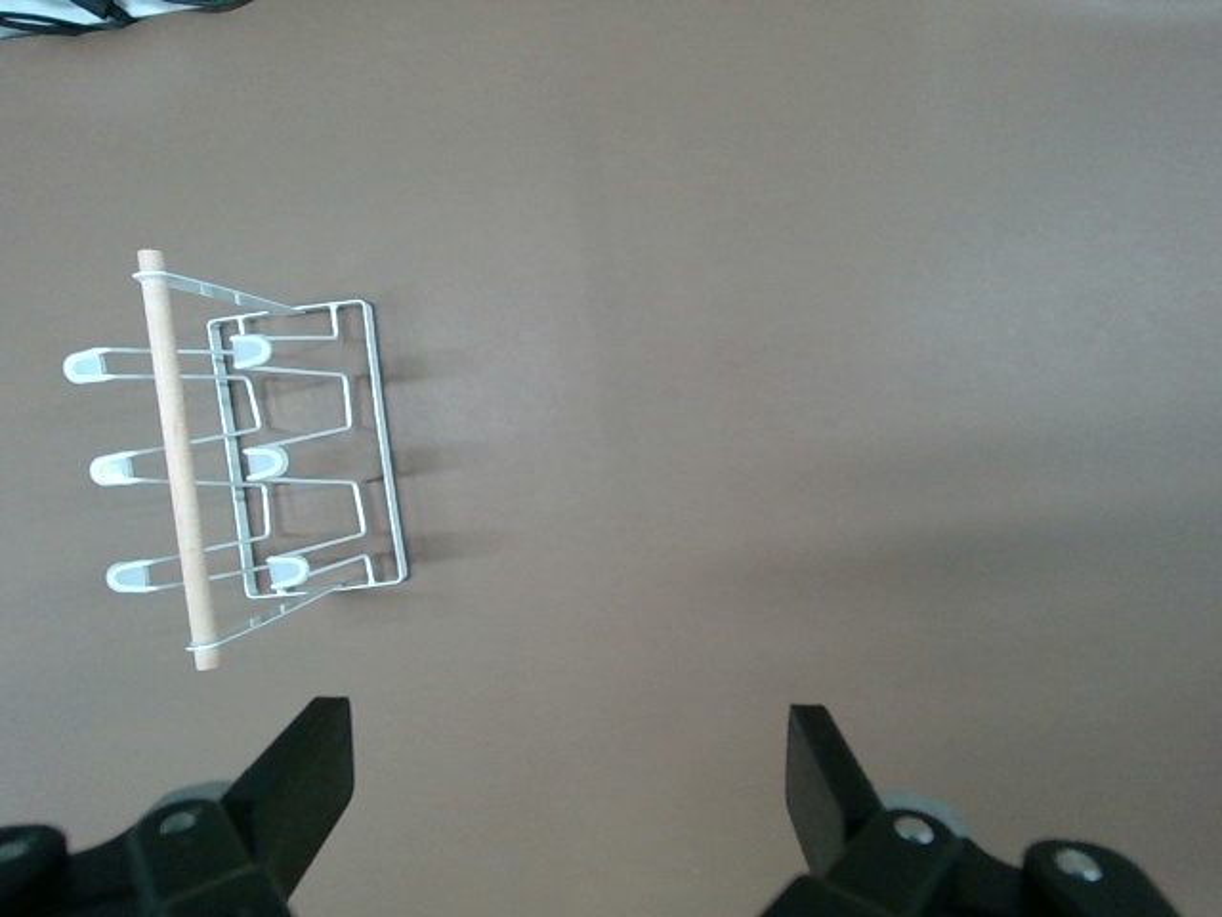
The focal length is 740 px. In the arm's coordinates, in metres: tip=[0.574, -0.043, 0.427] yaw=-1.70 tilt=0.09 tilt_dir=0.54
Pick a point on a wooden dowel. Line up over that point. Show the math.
Wooden dowel: at (172, 405)
Going straight down, the gripper lands at: (635, 536)
Offset right in the picture ≈ -0.262 m
Offset up in the picture ≈ 0.098 m
Picture right, in the arm's axes = (cos(yaw), sin(yaw)) = (cos(-1.70), sin(-1.70)) = (-0.129, -0.992)
Picture up, in the arm's axes = (-sin(yaw), cos(yaw)) = (0.992, -0.129)
Move = offset right × picture right + offset up × picture up = -0.262 × (-0.129, -0.992) + 0.098 × (0.992, -0.129) = (0.131, 0.247) m
Goal = tip + move = (0.574, -0.043) + (0.131, 0.247) = (0.705, 0.204) m
Distance to move = √(0.131² + 0.247²) = 0.280 m
Already lined up (within 0.02 m)? 0.280 ≥ 0.02, so no
